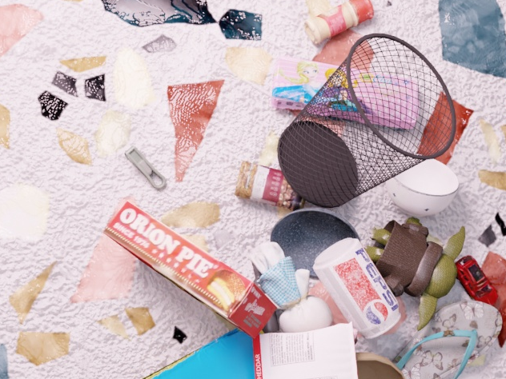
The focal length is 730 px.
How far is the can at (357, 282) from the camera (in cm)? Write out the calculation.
Endpoints: (330, 246), (386, 333)
Physical size ≈ 15.1 cm
Apparent size = √((386 - 330)² + (333 - 246)²) = 103 px
Distance from the camera = focal length × physical size / apparent size = 730 × 15.1 / 103 = 107.0 cm
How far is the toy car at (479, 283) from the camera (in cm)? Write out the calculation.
Endpoints: (461, 257), (494, 305)
Physical size ≈ 9.3 cm
Apparent size = √((494 - 461)² + (305 - 257)²) = 58 px
Distance from the camera = focal length × physical size / apparent size = 730 × 9.3 / 58 = 117.1 cm
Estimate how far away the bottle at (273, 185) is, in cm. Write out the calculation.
Endpoints: (236, 185), (304, 201)
Physical size ≈ 10.6 cm
Apparent size = √((304 - 236)² + (201 - 185)²) = 70 px
Distance from the camera = focal length × physical size / apparent size = 730 × 10.6 / 70 = 110.5 cm
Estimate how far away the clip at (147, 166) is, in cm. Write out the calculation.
Endpoints: (128, 149), (164, 188)
Physical size ≈ 8.0 cm
Apparent size = √((164 - 128)² + (188 - 149)²) = 53 px
Distance from the camera = focal length × physical size / apparent size = 730 × 8.0 / 53 = 110.2 cm
